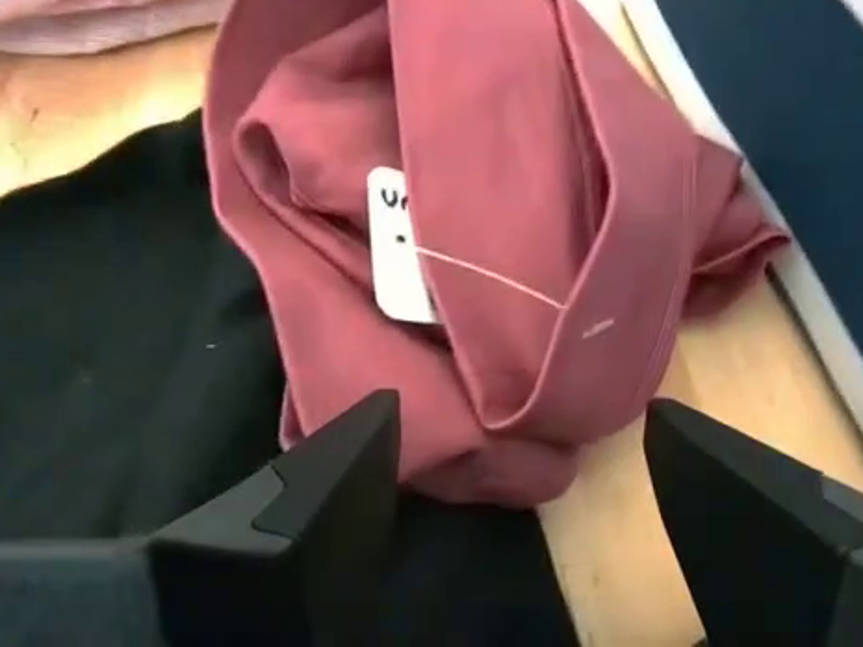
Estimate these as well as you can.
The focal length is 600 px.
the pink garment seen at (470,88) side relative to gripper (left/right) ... left
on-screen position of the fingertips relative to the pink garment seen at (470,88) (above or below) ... below
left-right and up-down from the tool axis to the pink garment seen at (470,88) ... 0.4 in left, 2.2 in up
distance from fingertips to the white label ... 1.6 in
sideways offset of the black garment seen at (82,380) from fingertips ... 4.2 in left
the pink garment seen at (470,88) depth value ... 5.5 in
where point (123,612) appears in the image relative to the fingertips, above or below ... below
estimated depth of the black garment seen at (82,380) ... 5.8 in
